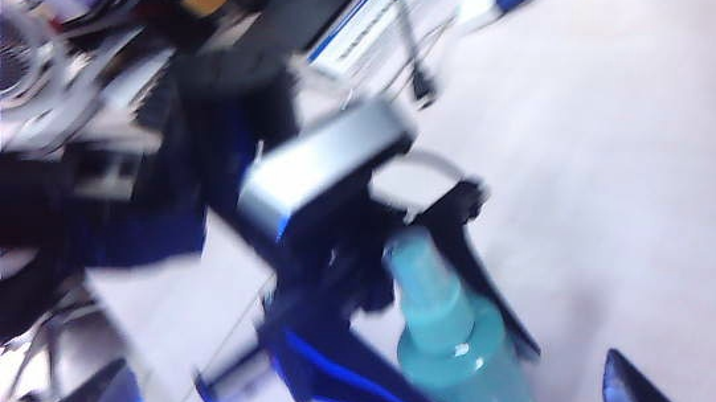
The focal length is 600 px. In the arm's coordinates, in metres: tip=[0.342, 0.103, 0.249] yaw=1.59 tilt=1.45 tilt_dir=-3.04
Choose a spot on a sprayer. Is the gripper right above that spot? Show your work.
Sprayer: pixel (470, 369)
Spot straight below the gripper: below the picture
Gap right in the picture ≈ -0.055 m
Gap up in the picture ≈ 0.074 m
Picture right, in the arm's axes = (cos(yaw), sin(yaw)) = (cos(1.59), sin(1.59)) = (-0.019, 1.000)
Picture up, in the arm's axes = (-sin(yaw), cos(yaw)) = (-1.000, -0.019)
Move = gap right × picture right + gap up × picture up = -0.055 × (-0.019, 1.000) + 0.074 × (-1.000, -0.019) = (-0.073, -0.056) m
Target = tip + move = (0.342, 0.103) + (-0.073, -0.056) = (0.269, 0.047) m
Distance to move = √((-0.073)² + (-0.056)²) = 0.092 m
Lined up (within 0.02 m)? 0.092 ≥ 0.02, so no
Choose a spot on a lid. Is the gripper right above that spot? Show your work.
Lid: pixel (421, 270)
Spot straight below the gripper: below the picture
Gap right in the picture ≈ -0.054 m
Gap up in the picture ≈ 0.097 m
Picture right, in the arm's axes = (cos(yaw), sin(yaw)) = (cos(1.59), sin(1.59)) = (-0.019, 1.000)
Picture up, in the arm's axes = (-sin(yaw), cos(yaw)) = (-1.000, -0.019)
Move = gap right × picture right + gap up × picture up = -0.054 × (-0.019, 1.000) + 0.097 × (-1.000, -0.019) = (-0.096, -0.056) m
Target = tip + move = (0.342, 0.103) + (-0.096, -0.056) = (0.246, 0.047) m
Distance to move = √((-0.096)² + (-0.056)²) = 0.111 m
Lined up (within 0.02 m)? 0.111 ≥ 0.02, so no
